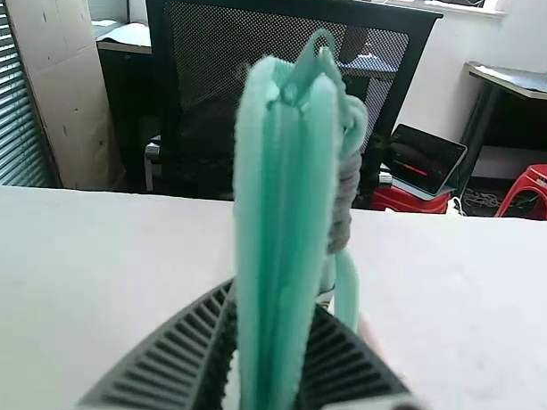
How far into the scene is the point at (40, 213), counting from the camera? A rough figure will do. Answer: Close to 40 cm.
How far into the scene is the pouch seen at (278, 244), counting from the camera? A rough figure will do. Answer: Close to 9 cm.
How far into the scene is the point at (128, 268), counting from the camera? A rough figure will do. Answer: Close to 35 cm.
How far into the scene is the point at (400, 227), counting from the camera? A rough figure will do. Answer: Close to 46 cm.
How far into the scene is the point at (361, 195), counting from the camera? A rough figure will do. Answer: Close to 78 cm.
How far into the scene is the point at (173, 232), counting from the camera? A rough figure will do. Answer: Close to 40 cm.
